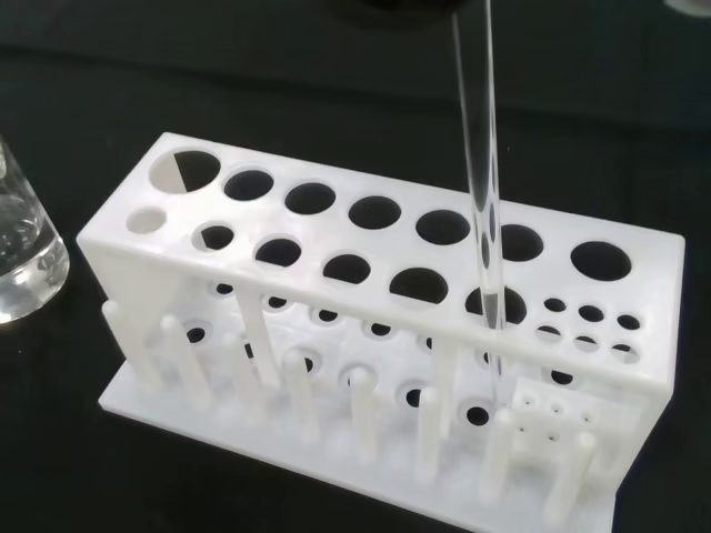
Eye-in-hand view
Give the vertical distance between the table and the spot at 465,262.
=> 89 millimetres
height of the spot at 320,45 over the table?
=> 0 millimetres
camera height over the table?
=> 285 millimetres
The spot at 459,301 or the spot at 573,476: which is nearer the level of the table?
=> The spot at 573,476
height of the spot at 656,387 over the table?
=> 88 millimetres
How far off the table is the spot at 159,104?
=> 0 millimetres
